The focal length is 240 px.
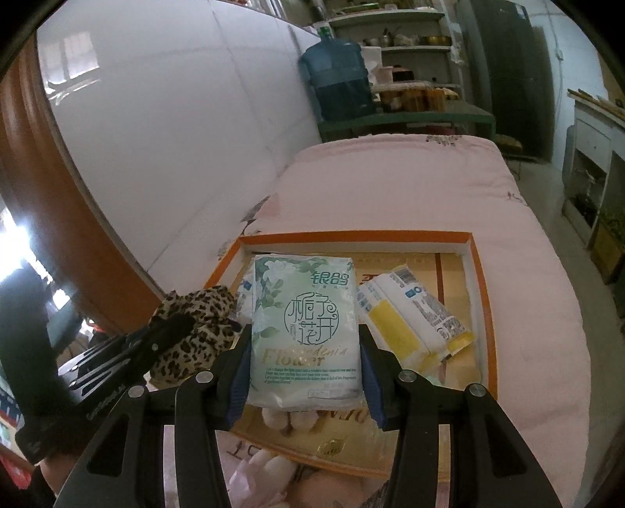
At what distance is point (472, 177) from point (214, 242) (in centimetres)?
48.3

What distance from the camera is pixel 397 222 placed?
30.9cm

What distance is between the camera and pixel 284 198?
454 mm

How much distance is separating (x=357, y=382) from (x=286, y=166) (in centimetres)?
67.4

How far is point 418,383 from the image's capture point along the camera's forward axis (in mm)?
69

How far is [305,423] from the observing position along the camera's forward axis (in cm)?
14.8

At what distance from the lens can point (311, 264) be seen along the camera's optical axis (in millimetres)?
121

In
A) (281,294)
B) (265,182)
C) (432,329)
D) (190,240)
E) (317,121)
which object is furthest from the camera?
(317,121)

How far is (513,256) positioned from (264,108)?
2.137 feet

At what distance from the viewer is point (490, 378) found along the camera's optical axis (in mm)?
124

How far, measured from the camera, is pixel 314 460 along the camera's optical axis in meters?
0.129

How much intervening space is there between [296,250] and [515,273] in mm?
272

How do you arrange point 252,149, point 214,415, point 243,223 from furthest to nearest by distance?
point 252,149 → point 243,223 → point 214,415

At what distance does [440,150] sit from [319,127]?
68.6 centimetres

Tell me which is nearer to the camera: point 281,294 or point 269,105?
point 281,294

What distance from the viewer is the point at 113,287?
0.231 meters

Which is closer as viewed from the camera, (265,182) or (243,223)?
(243,223)

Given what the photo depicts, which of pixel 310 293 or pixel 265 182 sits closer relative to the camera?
pixel 310 293

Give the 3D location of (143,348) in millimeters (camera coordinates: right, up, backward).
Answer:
(-108, -53, -123)

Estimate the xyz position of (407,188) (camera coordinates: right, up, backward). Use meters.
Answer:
(0.163, 0.129, -0.364)

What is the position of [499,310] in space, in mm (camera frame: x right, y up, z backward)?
(185, -42, -179)

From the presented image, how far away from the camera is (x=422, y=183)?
364mm

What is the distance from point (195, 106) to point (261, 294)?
42.1 cm
